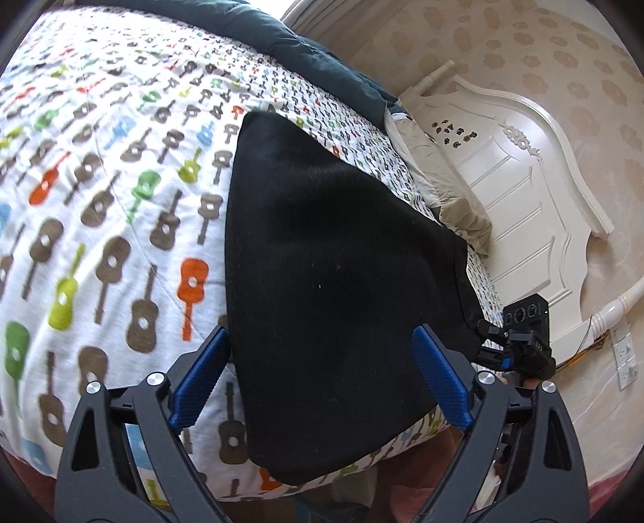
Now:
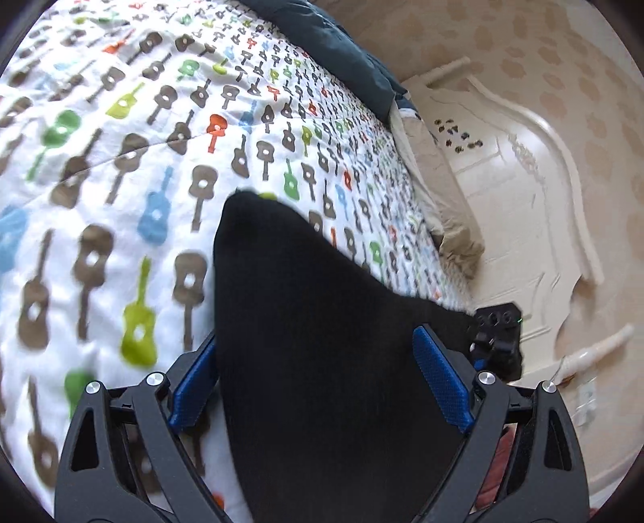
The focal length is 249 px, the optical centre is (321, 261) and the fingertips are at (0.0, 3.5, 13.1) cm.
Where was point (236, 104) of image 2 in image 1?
[249, 102]
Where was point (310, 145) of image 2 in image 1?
[303, 127]
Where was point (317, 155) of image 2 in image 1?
[309, 133]
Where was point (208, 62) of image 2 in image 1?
[228, 79]
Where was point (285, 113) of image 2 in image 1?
[283, 110]
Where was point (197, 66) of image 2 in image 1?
[221, 82]
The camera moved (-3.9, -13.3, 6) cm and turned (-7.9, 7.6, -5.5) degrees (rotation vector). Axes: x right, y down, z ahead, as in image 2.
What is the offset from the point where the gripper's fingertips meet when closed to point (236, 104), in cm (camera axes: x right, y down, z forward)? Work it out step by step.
In image 1: (249, 102)
Lens distortion: too large to triangulate
Depth ≈ 17.9 cm
Right of the camera ≈ -7.6 cm
Down from the camera ≈ -13.9 cm
Offset = (right, down, depth) - fingertips = (-7.6, -13.9, 17.9) - (0.0, 3.5, 13.1) = (-7.6, -17.4, 4.8) cm
Between the fingers? no
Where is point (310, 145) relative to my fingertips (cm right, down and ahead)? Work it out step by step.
In image 1: (303, 127)
Lens distortion: too large to triangulate
Depth ≈ 25.4 cm
Right of the camera ≈ -1.2 cm
Down from the camera ≈ -12.8 cm
Offset = (right, down, depth) - fingertips = (-1.2, -12.8, 25.4) - (0.0, 3.5, 13.1) = (-1.2, -16.3, 12.3) cm
Between the fingers? no
